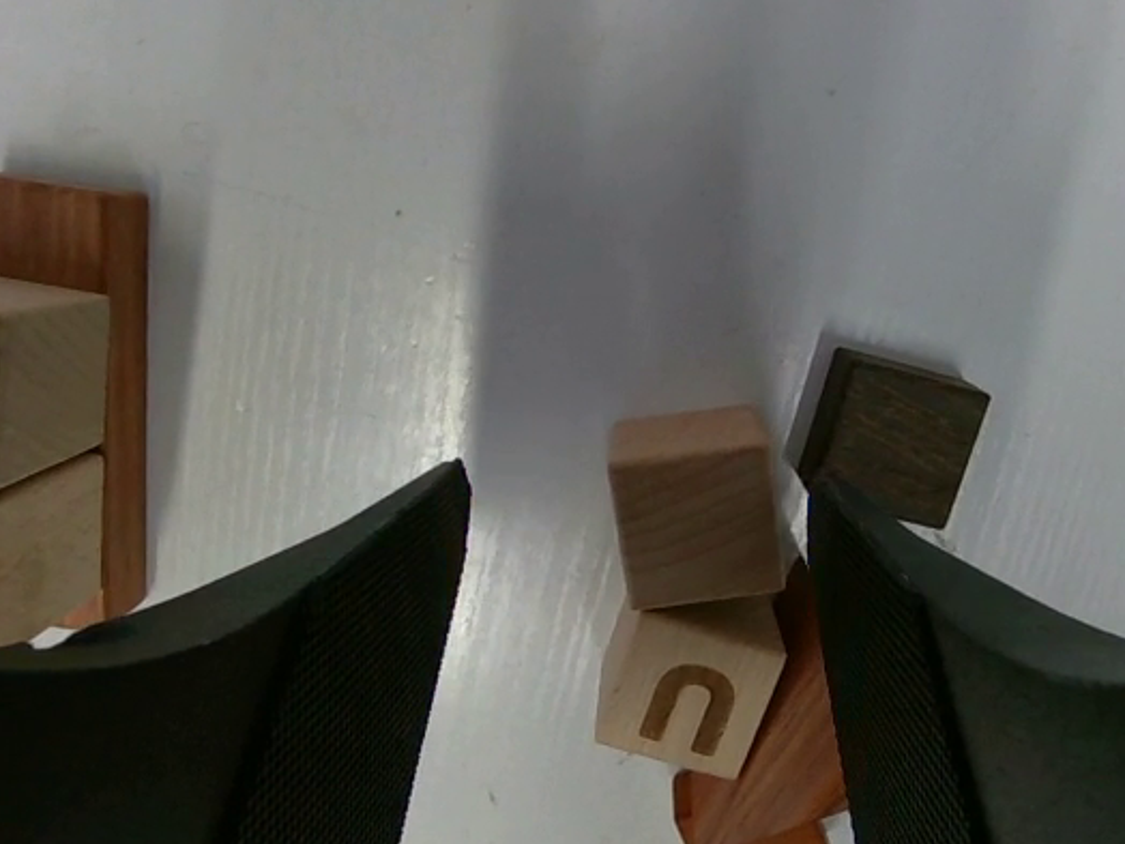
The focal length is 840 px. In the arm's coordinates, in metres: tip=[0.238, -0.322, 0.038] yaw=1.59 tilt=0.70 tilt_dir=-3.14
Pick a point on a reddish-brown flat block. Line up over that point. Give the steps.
Reddish-brown flat block: pixel (765, 789)
Where the gripper would land: (634, 476)
Offset right in the picture ≈ 0.026 m
Offset up in the picture ≈ -0.066 m
Picture right, in the arm's axes = (cos(yaw), sin(yaw)) = (cos(1.59), sin(1.59)) = (-0.019, 1.000)
Picture up, in the arm's axes = (-sin(yaw), cos(yaw)) = (-1.000, -0.019)
Move = offset right × picture right + offset up × picture up = 0.026 × (-0.019, 1.000) + (-0.066) × (-1.000, -0.019) = (0.066, 0.027) m
Goal = tip + move = (0.238, -0.322) + (0.066, 0.027) = (0.304, -0.295) m
Length of the move = √(0.066² + 0.027²) = 0.071 m
Already lined up (within 0.02 m)? 0.071 ≥ 0.02, so no
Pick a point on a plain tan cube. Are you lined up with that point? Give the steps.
Plain tan cube: pixel (698, 501)
Where the gripper would land: (634, 476)
Offset right in the picture ≈ 0.012 m
Offset up in the picture ≈ -0.005 m
Picture right, in the arm's axes = (cos(yaw), sin(yaw)) = (cos(1.59), sin(1.59)) = (-0.019, 1.000)
Picture up, in the arm's axes = (-sin(yaw), cos(yaw)) = (-1.000, -0.019)
Move = offset right × picture right + offset up × picture up = 0.012 × (-0.019, 1.000) + (-0.005) × (-1.000, -0.019) = (0.005, 0.012) m
Goal = tip + move = (0.238, -0.322) + (0.005, 0.012) = (0.243, -0.310) m
Length of the move = √(0.005² + 0.012²) = 0.013 m
Lined up (within 0.02 m)? 0.013 < 0.02, so yes
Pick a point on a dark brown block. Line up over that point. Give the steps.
Dark brown block: pixel (889, 432)
Where the gripper would land: (634, 476)
Offset right in the picture ≈ 0.050 m
Offset up in the picture ≈ 0.004 m
Picture right, in the arm's axes = (cos(yaw), sin(yaw)) = (cos(1.59), sin(1.59)) = (-0.019, 1.000)
Picture up, in the arm's axes = (-sin(yaw), cos(yaw)) = (-1.000, -0.019)
Move = offset right × picture right + offset up × picture up = 0.050 × (-0.019, 1.000) + 0.004 × (-1.000, -0.019) = (-0.005, 0.050) m
Goal = tip + move = (0.238, -0.322) + (-0.005, 0.050) = (0.233, -0.272) m
Length of the move = √((-0.005)² + 0.050²) = 0.050 m
Already lined up (within 0.02 m)? 0.050 ≥ 0.02, so no
